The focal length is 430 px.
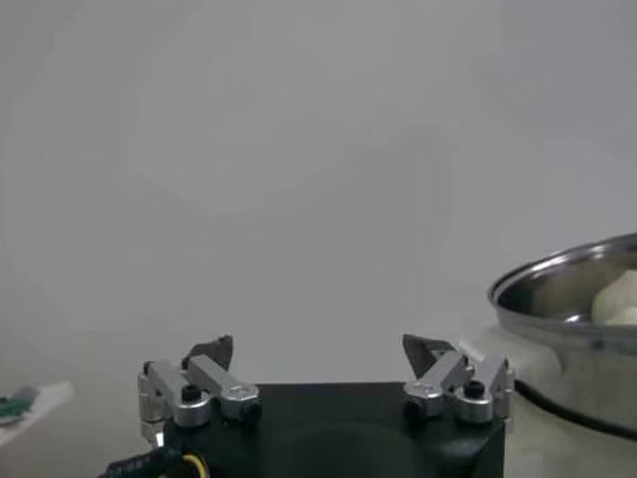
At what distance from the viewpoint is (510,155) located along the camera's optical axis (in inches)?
25.73

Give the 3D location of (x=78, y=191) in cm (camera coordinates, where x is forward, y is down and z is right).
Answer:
(63.6, -7.3, -37.0)

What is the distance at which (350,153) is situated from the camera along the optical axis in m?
0.647

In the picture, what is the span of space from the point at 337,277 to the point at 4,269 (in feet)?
1.714

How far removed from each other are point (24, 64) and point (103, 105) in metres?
0.137

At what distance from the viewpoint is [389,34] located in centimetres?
64.0

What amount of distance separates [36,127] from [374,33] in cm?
53.2

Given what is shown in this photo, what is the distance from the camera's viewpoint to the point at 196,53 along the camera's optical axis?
63.1 centimetres

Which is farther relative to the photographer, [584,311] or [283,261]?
[283,261]

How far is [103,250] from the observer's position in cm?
64.2

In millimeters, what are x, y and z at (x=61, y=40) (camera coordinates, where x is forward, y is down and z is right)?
(623, -299, -389)

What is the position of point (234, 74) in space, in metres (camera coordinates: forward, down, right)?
(0.635, -0.246, -0.127)

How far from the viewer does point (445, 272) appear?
662mm

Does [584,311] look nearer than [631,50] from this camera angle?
Yes

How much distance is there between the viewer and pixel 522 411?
13.43 inches

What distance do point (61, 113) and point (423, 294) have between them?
619mm

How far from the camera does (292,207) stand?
2.129 feet

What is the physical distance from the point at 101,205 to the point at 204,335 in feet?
0.837

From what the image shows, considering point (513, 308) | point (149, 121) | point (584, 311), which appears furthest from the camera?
point (149, 121)

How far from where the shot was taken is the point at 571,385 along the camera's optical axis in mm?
296

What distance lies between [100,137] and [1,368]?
1.314ft

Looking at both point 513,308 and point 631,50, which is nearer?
point 513,308

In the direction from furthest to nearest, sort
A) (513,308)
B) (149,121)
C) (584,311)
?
(149,121) > (584,311) > (513,308)
